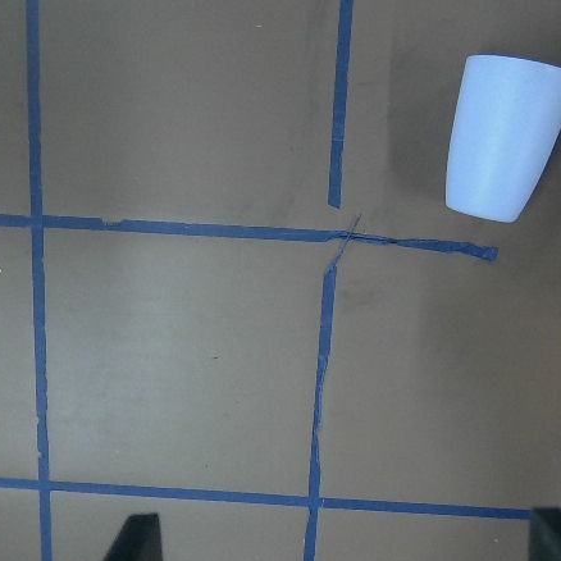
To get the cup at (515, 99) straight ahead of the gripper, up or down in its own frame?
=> To aim directly at the cup at (515, 99), the end effector must shift, in its own frame, up.
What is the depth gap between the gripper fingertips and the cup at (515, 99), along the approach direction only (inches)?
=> Depth-wise, along the approach, the cup at (515, 99) lies in front of the fingers by 10.2 in.
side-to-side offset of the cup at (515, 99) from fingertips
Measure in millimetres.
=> The lateral shift required before the jaws line up with the cup at (515, 99) is 132 mm right.
